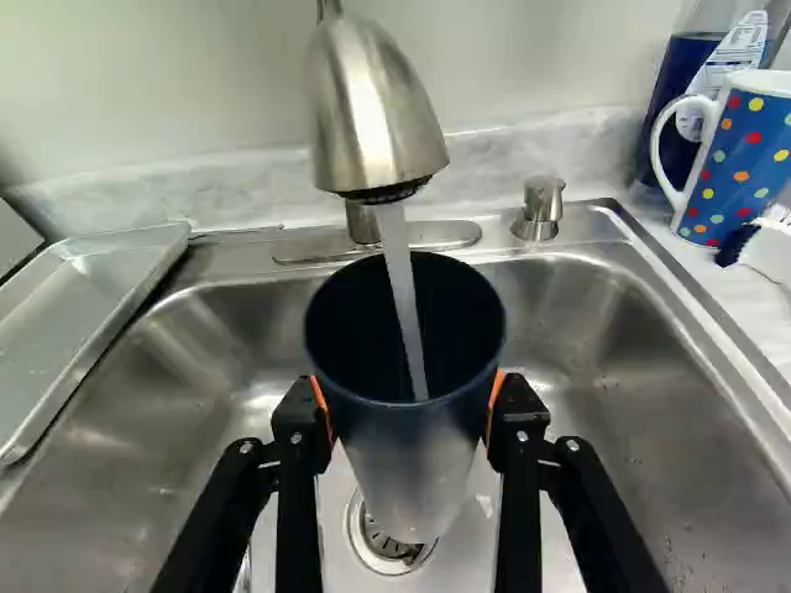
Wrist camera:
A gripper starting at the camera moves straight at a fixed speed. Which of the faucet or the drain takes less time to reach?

The faucet.

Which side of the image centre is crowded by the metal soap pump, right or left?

Right.

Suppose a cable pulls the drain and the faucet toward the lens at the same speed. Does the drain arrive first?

No.

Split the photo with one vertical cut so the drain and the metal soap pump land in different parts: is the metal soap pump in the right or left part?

Right.

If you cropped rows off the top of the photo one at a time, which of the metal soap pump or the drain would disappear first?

The metal soap pump.

